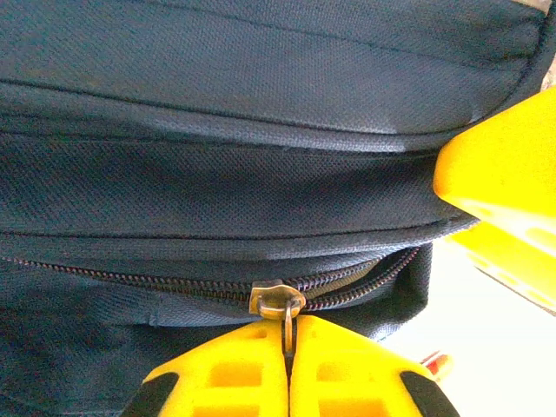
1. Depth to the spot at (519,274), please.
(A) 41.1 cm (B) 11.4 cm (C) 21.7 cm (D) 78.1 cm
B
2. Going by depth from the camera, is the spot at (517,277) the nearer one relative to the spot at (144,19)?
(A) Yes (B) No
B
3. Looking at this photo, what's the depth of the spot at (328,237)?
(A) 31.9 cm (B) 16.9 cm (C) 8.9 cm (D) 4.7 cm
C
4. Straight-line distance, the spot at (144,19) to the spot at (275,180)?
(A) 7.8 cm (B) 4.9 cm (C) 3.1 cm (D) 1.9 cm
B
